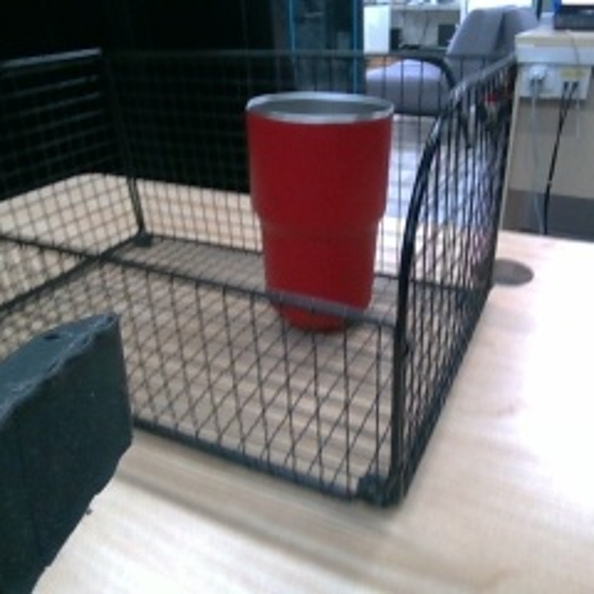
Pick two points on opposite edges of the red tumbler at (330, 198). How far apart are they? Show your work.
Actual size ≈ 7.8 cm
Endpoints: (252, 193), (385, 203)
Size in pixels = √((385 - 252)² + (203 - 193)²) = 133 px
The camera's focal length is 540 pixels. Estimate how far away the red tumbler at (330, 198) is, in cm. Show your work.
Distance from the camera = focal length × actual size / size in pixels = 540 × 7.8 / 133 = 31.7 cm
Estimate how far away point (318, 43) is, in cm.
174.0
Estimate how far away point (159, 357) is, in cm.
33.8
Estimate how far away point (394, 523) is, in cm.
23.0
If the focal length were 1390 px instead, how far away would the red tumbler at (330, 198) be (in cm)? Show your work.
Distance from the camera = focal length × actual size / size in pixels = 1390 × 7.8 / 133 = 81.5 cm
